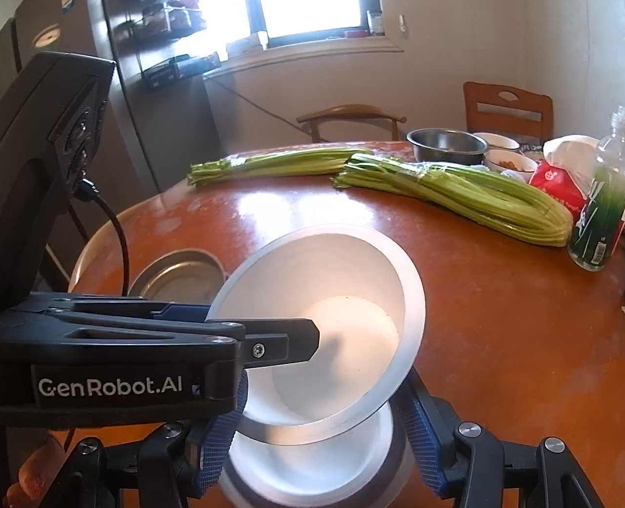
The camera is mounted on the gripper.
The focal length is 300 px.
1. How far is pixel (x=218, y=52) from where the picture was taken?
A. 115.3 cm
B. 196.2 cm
A
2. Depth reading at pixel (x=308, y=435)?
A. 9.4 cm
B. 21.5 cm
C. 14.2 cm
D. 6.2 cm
A
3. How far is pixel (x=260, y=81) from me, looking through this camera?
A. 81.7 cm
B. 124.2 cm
B
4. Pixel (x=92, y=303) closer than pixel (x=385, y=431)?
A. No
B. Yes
B
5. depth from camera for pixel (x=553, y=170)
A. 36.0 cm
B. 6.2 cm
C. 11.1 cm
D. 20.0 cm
A
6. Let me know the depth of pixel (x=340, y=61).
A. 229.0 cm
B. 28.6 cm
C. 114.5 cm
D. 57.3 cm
C
